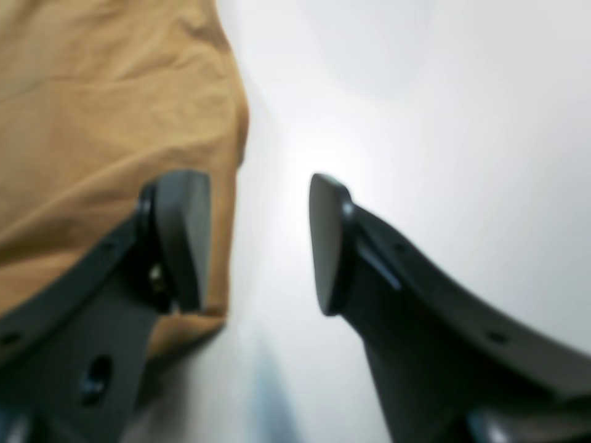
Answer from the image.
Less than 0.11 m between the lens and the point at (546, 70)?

no

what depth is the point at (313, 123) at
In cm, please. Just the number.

22.7

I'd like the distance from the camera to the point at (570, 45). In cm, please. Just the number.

27.0

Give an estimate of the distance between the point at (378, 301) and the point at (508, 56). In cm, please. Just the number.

26.7

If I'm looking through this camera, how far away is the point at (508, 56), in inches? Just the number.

10.3

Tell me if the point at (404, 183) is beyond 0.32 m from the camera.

no

